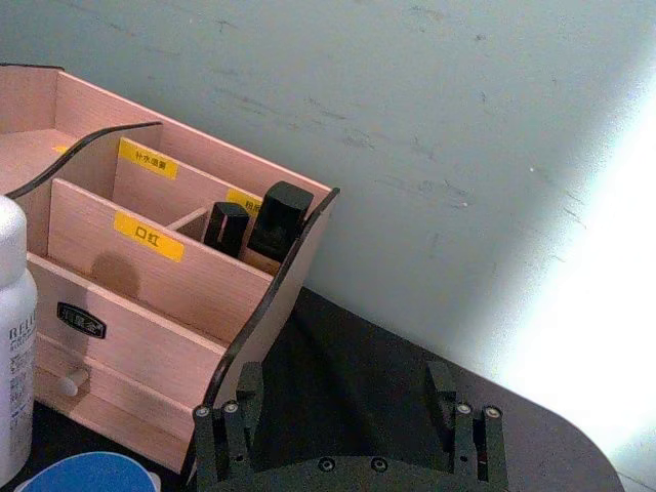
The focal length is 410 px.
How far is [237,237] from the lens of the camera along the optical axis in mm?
274

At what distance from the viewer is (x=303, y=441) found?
275mm

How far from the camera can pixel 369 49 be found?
35.6 centimetres

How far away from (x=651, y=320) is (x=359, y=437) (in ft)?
0.992

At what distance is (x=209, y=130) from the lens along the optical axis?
1.400 feet

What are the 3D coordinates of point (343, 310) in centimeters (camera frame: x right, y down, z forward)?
(2.0, 6.8, 42.9)

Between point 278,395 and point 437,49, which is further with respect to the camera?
point 437,49

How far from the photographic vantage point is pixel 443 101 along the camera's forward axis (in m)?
0.356

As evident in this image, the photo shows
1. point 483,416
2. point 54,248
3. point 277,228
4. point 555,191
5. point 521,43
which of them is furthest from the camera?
point 555,191

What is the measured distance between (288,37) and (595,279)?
1.197 feet

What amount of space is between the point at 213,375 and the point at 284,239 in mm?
97

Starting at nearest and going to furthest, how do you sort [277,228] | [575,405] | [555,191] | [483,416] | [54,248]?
[483,416] → [277,228] → [54,248] → [555,191] → [575,405]

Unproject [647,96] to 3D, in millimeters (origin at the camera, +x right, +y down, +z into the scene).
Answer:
(254, -118, 315)

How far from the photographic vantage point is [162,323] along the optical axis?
0.205m

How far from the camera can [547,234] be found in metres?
0.372

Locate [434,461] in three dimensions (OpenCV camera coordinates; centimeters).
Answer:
(8.1, 16.2, 30.0)

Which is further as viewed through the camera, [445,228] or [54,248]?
[445,228]

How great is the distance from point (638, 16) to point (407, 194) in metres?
0.216

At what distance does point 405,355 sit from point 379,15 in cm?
31.3

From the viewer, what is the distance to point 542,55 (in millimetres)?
324

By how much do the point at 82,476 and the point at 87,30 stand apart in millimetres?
444

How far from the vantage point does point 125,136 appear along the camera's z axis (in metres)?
0.306

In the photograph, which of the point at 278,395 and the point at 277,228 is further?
the point at 278,395
